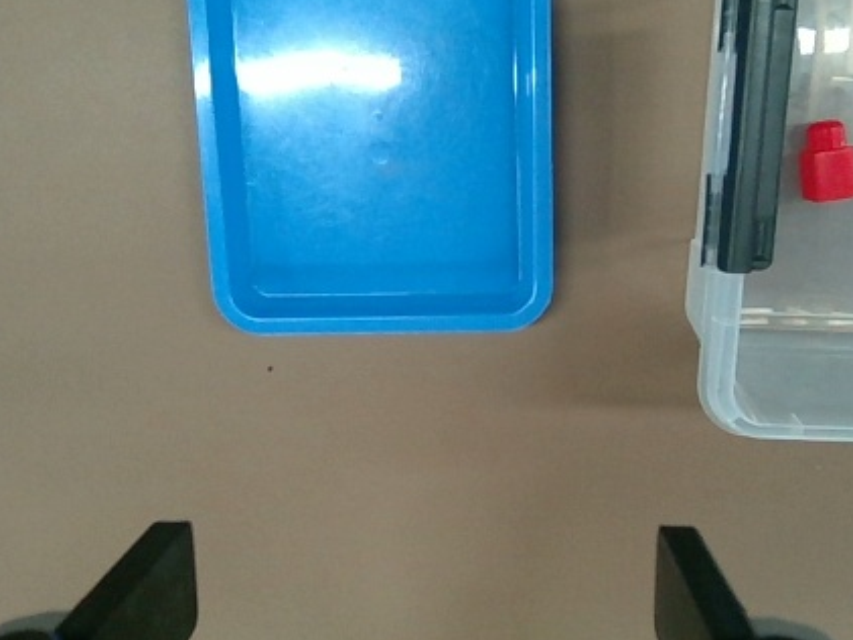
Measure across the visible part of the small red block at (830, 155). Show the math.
Physical size ≈ 5.9 cm
Edge pixels: (830, 120), (830, 201)
Size in pixels = 201 - 120 = 81 px
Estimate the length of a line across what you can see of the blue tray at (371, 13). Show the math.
Physical size ≈ 26.1 cm
Edge pixels: (198, 106), (550, 100)
Size in pixels = sqrt((550 - 198)^2 + (106 - 100)^2) = 352 px
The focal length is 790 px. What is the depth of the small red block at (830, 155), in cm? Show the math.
Distance from the camera = focal length * physical size / size in pixels = 790 * 5.9 / 81 = 57.5 cm
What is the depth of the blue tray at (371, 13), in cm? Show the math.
Distance from the camera = focal length * physical size / size in pixels = 790 * 26.1 / 352 = 58.6 cm
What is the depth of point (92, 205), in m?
0.63
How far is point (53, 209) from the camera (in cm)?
62.8
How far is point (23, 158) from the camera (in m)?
0.62
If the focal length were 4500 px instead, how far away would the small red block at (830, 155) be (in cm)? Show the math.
Distance from the camera = focal length * physical size / size in pixels = 4500 * 5.9 / 81 = 327.8 cm
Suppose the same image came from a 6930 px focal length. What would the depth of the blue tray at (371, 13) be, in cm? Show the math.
Distance from the camera = focal length * physical size / size in pixels = 6930 * 26.1 / 352 = 513.8 cm
